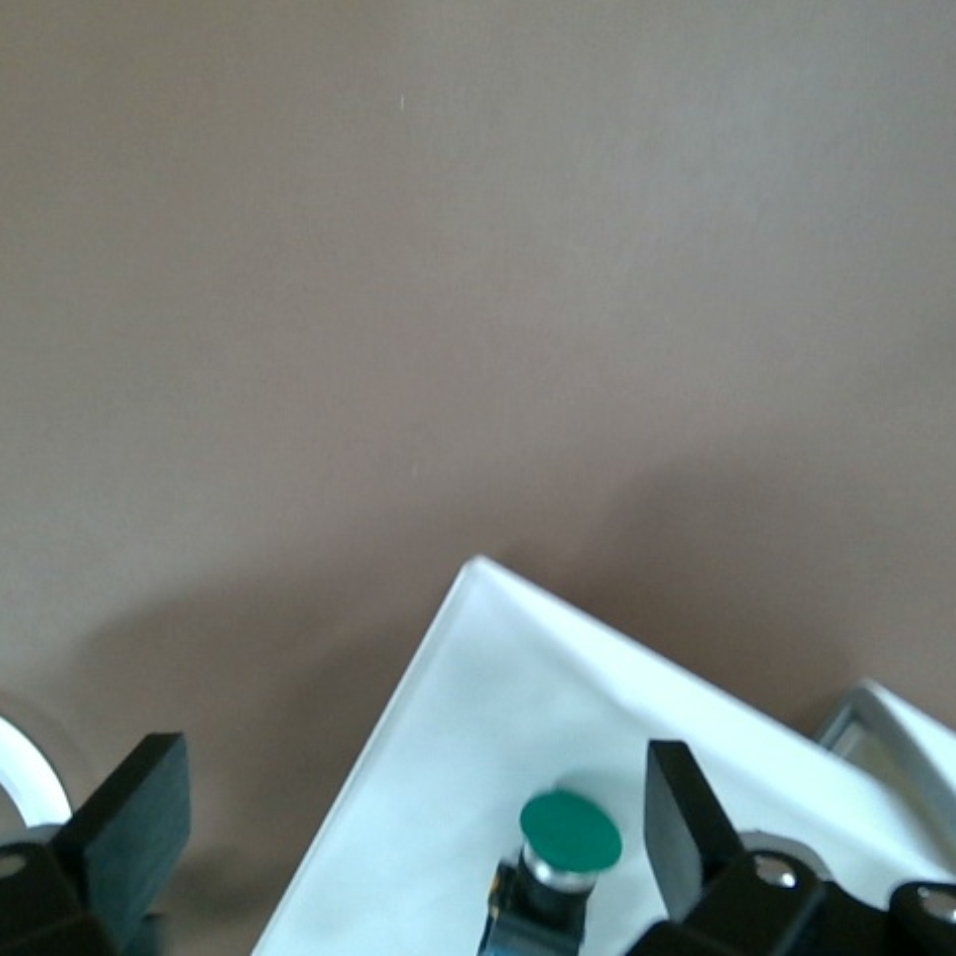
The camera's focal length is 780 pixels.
Q: Is the green button located at the right of the gripper, in this picture?
A: yes
Q: In the wrist cam view, is the green button up or down from where the gripper points, and by how much?
A: down by 86 mm
